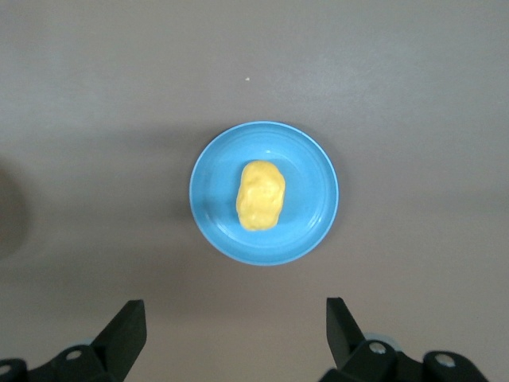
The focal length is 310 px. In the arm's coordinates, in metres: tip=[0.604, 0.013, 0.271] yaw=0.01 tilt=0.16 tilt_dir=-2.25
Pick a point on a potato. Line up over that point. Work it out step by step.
Potato: pixel (262, 195)
Spot straight below the gripper: (264, 199)
Offset right in the image ≈ -0.002 m
Offset up in the image ≈ 0.005 m
Image right, in the arm's axes = (cos(yaw), sin(yaw)) = (cos(0.01), sin(0.01)) = (1.000, 0.010)
Image up, in the arm's axes = (-sin(yaw), cos(yaw)) = (-0.010, 1.000)
Move = offset right × image right + offset up × image up = -0.002 × (1.000, 0.010) + 0.005 × (-0.010, 1.000) = (-0.002, 0.005) m
Target = tip + move = (0.604, 0.013) + (-0.002, 0.005) = (0.602, 0.018) m
Length of the move = √((-0.002)² + 0.005²) = 0.005 m
Lined up to begin with (within 0.02 m)? 0.005 < 0.02, so yes
